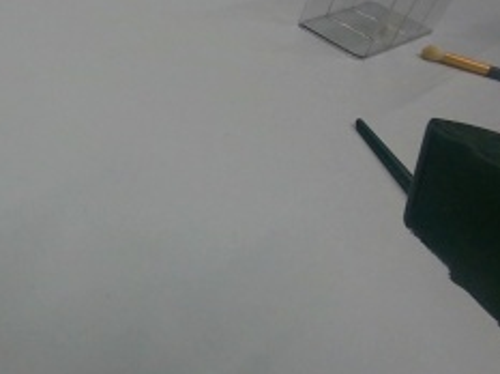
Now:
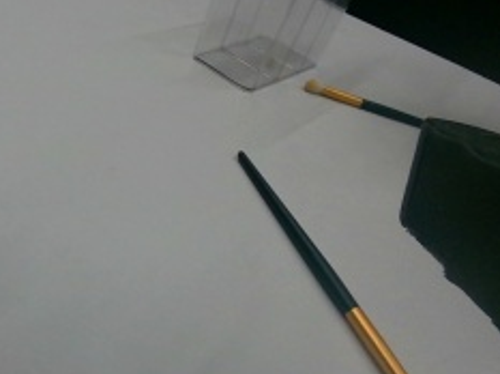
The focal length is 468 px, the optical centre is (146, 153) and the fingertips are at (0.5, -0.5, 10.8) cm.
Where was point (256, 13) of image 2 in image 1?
out of view
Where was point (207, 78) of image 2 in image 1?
[313, 46]
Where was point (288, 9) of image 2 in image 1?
out of view
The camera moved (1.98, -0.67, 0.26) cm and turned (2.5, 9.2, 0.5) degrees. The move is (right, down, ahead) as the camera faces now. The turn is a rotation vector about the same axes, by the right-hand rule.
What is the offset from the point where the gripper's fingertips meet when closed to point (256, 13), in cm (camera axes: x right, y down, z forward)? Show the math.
In image 1: out of view, so can't triangulate
Depth ≈ 34.2 cm
Right of the camera = (x − centre x) × depth ÷ focal length = (256 − 146) × 34.2 ÷ 468 = 8.0 cm
Down from the camera = (y − centre y) × depth ÷ focal length = (13 − 153) × 34.2 ÷ 468 = -10.2 cm
Offset = (right, down, depth) − fingertips = (8.0, -10.2, 34.2) − (0.5, -0.5, 10.8) = (7.5, -9.7, 23.4) cm
Would the fingertips close on that exact spot? no
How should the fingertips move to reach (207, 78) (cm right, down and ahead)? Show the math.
In image 1: (313, 46)
Lens distortion: small, but there's too little parallax to triangulate reliably
Depth ≈ 36.2 cm
Right of the camera = (x − centre x) × depth ÷ focal length = (207 − 146) × 36.2 ÷ 468 = 4.7 cm
Down from the camera = (y − centre y) × depth ÷ focal length = (78 − 153) × 36.2 ÷ 468 = -5.8 cm
Offset = (right, down, depth) − fingertips = (4.7, -5.8, 36.2) − (0.5, -0.5, 10.8) = (4.2, -5.3, 25.4) cm
Would the fingertips close on that exact spot? no
